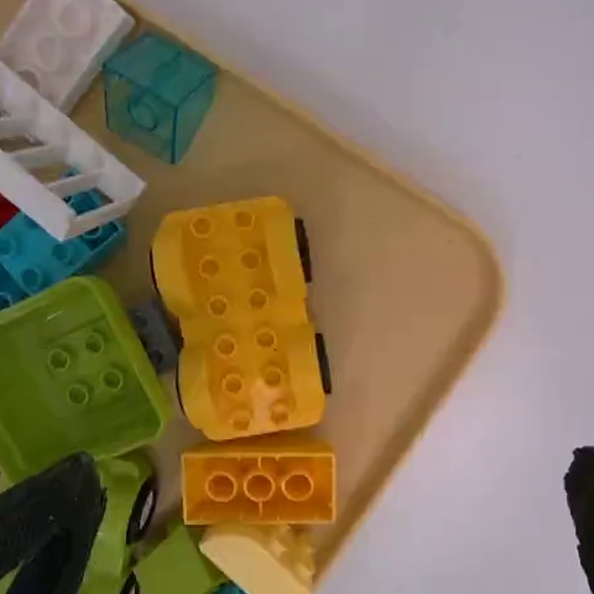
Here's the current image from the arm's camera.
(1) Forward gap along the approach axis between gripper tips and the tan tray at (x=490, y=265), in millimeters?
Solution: Something like 133 mm.
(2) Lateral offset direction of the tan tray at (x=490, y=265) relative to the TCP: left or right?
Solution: Hmm, right.
